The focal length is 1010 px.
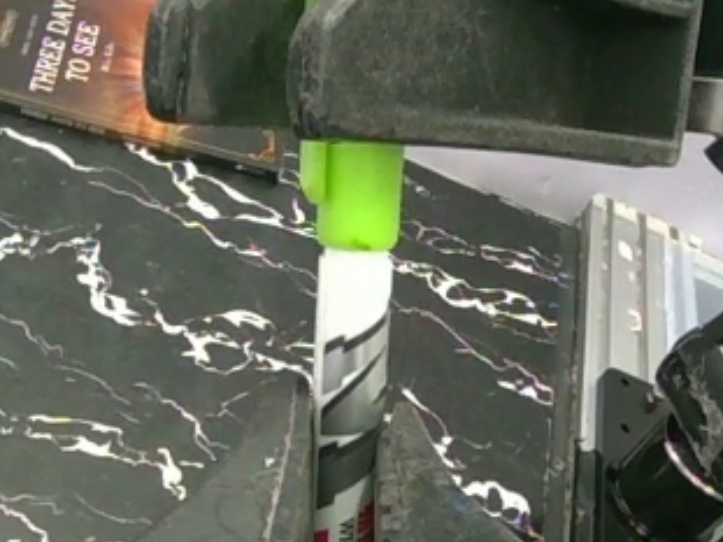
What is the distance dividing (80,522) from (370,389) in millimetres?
353

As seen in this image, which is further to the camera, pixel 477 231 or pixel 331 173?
pixel 477 231

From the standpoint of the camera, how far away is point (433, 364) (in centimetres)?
60.2

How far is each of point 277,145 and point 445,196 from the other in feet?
0.42

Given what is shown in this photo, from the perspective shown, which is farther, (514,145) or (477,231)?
(477,231)

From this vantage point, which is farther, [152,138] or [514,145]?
[152,138]

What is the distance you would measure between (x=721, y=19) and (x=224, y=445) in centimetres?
38.5

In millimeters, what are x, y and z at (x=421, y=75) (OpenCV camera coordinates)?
(7, -23, 119)

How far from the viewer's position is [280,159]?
67.3 centimetres

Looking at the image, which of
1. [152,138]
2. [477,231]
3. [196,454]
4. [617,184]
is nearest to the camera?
[196,454]

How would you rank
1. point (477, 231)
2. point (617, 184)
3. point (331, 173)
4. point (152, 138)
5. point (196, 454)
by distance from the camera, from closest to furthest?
point (331, 173) < point (196, 454) < point (152, 138) < point (477, 231) < point (617, 184)

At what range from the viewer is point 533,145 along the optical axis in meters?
0.14

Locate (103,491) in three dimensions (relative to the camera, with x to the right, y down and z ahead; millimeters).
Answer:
(-119, 102, 462)

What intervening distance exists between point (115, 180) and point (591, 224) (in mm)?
363

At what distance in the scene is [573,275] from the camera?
2.364ft

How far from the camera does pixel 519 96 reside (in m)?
0.14

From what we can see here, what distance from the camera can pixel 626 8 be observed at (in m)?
0.15

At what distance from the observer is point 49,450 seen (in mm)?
466

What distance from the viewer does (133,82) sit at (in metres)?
0.67

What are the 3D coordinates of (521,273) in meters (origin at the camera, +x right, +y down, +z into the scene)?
(0.111, 0.002, 0.697)

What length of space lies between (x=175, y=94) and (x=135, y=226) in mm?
489

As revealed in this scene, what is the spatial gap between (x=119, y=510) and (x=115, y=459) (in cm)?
2.8

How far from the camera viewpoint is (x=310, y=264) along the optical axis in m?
0.62
